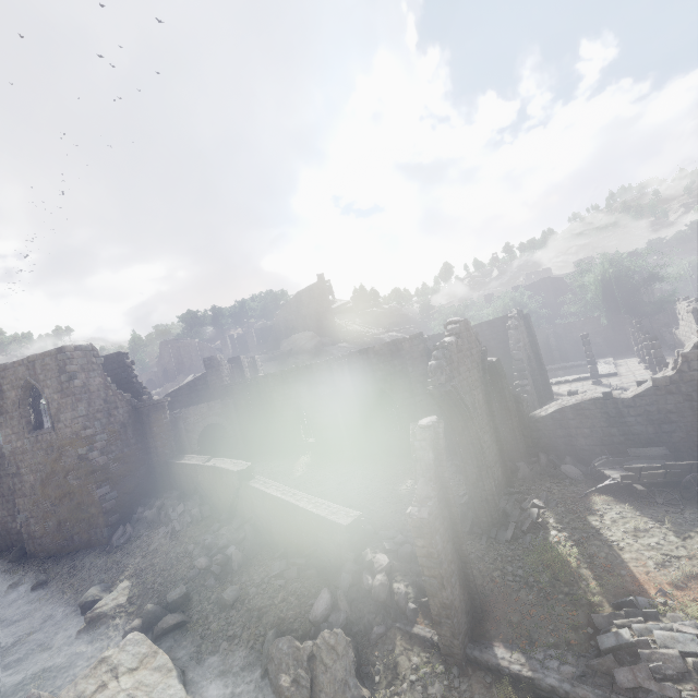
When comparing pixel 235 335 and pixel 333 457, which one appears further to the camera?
pixel 235 335

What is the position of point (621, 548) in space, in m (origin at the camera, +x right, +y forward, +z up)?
(8.19, 10.50, -5.99)

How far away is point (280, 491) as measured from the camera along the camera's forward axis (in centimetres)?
1511

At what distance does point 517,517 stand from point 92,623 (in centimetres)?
1695

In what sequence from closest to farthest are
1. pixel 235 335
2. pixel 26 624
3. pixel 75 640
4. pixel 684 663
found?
pixel 684 663 < pixel 75 640 < pixel 26 624 < pixel 235 335

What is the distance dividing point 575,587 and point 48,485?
84.2ft

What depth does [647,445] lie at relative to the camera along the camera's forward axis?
1511 cm

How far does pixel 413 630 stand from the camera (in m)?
9.90

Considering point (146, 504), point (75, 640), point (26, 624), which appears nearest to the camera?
point (75, 640)

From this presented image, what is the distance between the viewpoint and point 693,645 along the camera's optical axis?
739 cm

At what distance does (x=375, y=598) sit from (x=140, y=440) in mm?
18836

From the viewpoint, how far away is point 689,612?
26.5ft

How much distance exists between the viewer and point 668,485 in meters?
13.4

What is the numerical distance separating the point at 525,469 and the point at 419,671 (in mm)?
10006

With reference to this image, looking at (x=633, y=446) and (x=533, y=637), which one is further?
(x=633, y=446)

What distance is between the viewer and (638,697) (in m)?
7.05

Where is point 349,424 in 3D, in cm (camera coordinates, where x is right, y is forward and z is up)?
(4, 2373, -515)

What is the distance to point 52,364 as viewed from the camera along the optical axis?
19.7m

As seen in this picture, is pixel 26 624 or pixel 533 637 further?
pixel 26 624

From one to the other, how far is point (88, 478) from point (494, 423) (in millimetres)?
21437

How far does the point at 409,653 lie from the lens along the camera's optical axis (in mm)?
9477

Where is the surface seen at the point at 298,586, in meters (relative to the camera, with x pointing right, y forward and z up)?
(-1.86, 12.77, -8.68)

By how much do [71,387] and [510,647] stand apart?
22905 millimetres
